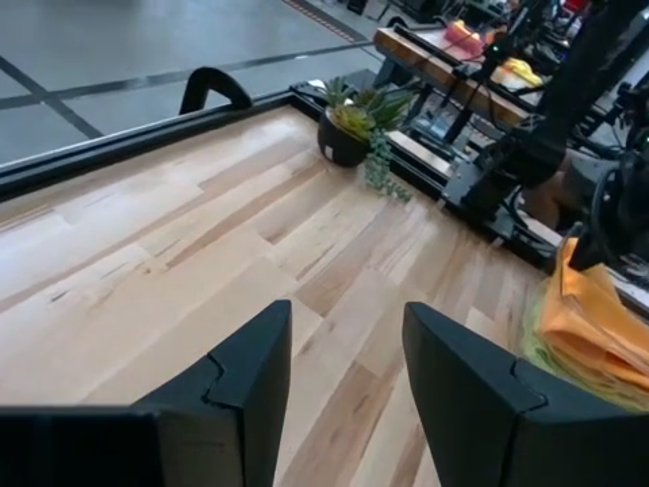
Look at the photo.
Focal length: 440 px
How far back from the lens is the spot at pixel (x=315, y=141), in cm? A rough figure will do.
69 cm
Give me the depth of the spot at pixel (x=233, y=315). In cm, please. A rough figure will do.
38 cm
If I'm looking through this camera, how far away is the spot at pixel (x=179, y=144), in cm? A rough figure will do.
53 cm
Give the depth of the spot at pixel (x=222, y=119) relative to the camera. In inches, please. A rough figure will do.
24 in
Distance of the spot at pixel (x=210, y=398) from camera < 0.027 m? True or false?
false
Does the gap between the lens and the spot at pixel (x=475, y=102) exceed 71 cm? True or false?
true
